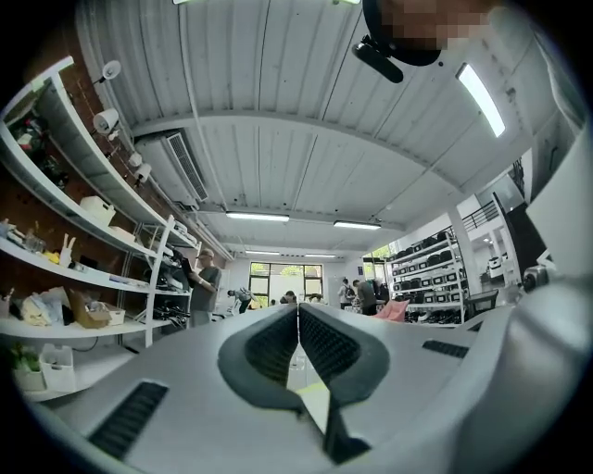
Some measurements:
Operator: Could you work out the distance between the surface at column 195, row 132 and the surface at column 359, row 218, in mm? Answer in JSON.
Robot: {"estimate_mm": 3533}
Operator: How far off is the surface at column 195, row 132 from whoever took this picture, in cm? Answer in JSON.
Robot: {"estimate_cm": 128.4}
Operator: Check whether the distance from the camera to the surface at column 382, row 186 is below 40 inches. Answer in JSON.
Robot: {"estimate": false}
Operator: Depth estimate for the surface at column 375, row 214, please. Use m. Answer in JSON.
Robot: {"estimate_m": 3.095}
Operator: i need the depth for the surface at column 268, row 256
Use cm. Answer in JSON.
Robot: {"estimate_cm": 511.9}
